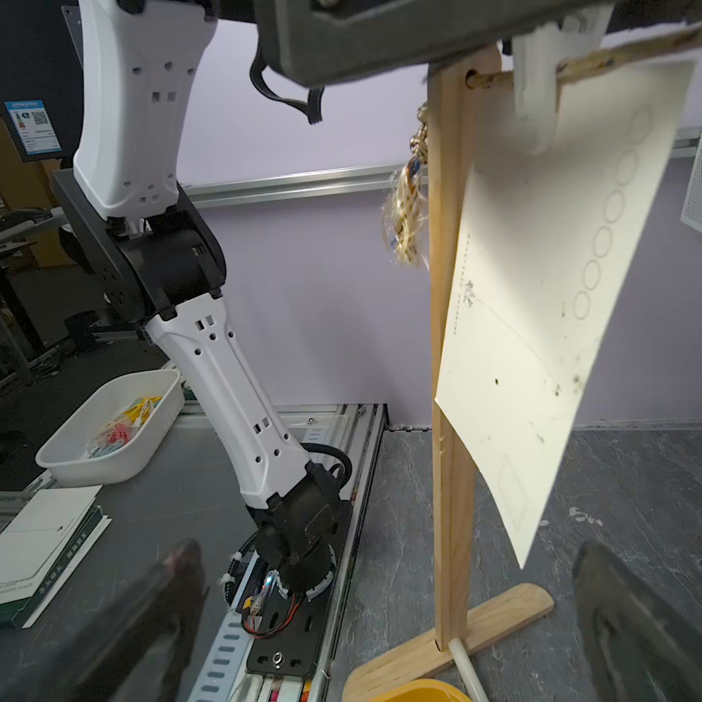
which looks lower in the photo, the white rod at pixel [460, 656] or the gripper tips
The white rod at pixel [460, 656] is lower in the photo.
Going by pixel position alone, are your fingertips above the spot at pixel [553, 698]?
Yes.
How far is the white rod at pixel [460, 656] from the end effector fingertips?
My estimate: 13.9 in.
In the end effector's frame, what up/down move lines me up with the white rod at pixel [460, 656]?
Go 12.4 in down.
